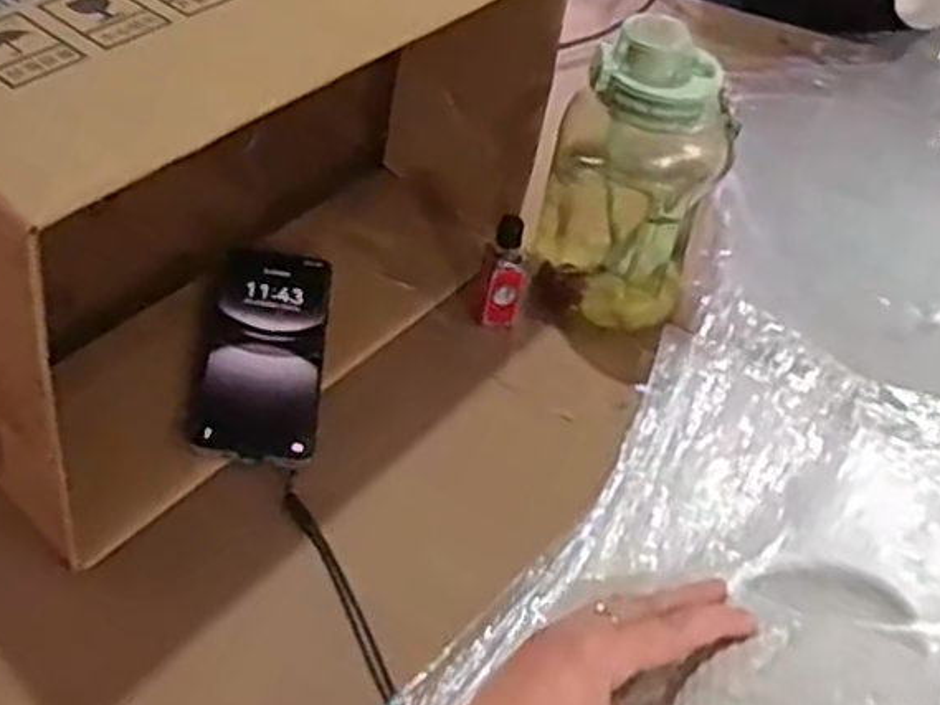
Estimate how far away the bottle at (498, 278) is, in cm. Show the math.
Edge pixels: (519, 215), (492, 328)
True size ≈ 7.9 cm
Apparent size = √((519 − 492)² + (328 − 215)²) = 116 px
Focal length ≈ 1030 px
Depth = focal length × true size ÷ apparent size = 1030 × 7.9 ÷ 116 = 70.1 cm
